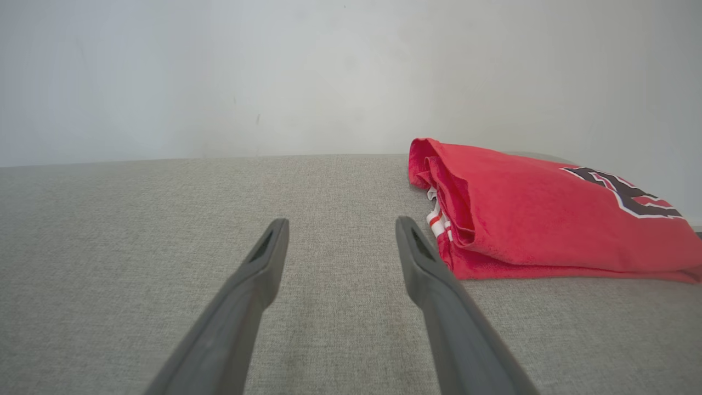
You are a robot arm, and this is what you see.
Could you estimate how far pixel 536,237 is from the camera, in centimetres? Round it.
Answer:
18 centimetres.
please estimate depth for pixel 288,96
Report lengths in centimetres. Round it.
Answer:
46 centimetres.
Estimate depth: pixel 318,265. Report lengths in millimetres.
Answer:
194 millimetres.
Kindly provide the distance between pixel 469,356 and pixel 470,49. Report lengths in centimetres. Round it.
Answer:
50 centimetres.
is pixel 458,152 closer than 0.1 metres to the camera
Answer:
No.
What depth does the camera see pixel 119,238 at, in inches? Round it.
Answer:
8 inches.
